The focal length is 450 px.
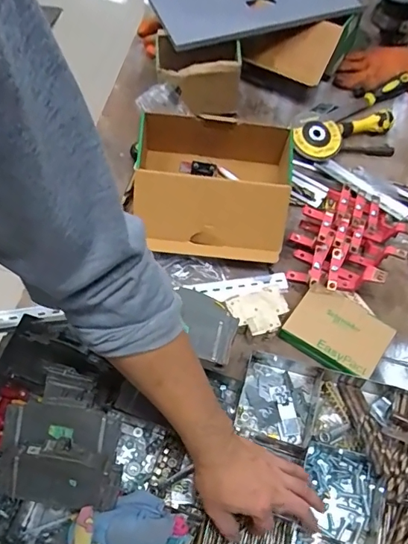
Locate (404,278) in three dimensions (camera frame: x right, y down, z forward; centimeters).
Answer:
(31.3, 1.9, 71.7)

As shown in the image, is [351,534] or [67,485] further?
[351,534]

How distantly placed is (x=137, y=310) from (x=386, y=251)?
475 mm

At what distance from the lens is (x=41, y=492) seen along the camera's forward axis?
1.447 feet

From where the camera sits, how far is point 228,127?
2.428 feet

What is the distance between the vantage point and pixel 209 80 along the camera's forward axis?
80.7cm

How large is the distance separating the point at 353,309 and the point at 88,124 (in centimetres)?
48.6

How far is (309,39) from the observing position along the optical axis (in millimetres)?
864

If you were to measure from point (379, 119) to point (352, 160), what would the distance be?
0.075 meters

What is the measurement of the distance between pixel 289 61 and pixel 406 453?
26.56 inches

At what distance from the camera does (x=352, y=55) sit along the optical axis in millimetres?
952

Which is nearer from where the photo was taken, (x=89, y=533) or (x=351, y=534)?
(x=89, y=533)

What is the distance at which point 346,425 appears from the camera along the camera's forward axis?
0.568 metres

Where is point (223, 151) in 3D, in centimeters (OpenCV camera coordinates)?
(3.0, -18.2, 78.4)

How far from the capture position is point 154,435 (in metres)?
0.557

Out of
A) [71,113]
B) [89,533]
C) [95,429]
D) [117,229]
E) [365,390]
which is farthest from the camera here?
[365,390]

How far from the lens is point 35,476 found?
1.444ft

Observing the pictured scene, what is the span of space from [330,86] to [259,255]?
1.363 feet

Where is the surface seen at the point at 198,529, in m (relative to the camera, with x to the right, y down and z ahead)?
(-0.007, 0.314, 0.488)

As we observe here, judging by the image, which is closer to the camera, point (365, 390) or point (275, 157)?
point (365, 390)

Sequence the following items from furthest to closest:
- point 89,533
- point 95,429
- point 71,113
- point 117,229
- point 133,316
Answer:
point 95,429 > point 89,533 > point 133,316 > point 117,229 > point 71,113

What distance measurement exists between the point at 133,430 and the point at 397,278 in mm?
471

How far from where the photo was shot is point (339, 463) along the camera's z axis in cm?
55.1
